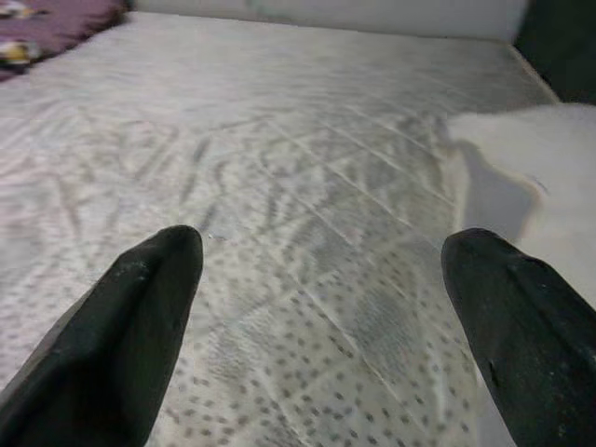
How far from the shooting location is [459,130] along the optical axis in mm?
562

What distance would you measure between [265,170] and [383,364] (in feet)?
1.154

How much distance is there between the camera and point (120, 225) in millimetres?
507

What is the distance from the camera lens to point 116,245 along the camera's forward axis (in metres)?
0.480

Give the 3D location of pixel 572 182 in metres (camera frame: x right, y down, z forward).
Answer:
(0.261, -0.038, 0.363)

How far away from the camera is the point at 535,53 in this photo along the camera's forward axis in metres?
0.983

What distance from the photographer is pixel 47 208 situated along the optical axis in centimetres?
53.0

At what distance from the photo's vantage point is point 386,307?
0.429m

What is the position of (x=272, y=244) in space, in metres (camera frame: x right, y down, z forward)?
(-0.036, 0.028, 0.491)

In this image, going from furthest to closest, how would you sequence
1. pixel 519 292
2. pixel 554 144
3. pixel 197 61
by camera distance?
pixel 197 61
pixel 554 144
pixel 519 292

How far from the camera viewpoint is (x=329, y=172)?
61.4 centimetres

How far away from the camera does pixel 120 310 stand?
62 mm

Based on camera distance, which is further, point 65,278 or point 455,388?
point 65,278

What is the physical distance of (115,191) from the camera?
561 millimetres

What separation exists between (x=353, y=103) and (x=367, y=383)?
1.977ft

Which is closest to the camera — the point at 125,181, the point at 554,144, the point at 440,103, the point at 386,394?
the point at 386,394

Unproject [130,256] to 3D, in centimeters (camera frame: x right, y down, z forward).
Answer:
(-3.4, 0.7, 7.6)

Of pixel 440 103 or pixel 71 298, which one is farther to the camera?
pixel 440 103

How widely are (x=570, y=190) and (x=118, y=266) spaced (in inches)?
16.12

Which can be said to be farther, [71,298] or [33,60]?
[33,60]

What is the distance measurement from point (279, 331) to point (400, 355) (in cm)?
12.6

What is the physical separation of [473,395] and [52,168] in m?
0.660

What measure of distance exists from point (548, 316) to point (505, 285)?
1.1 cm
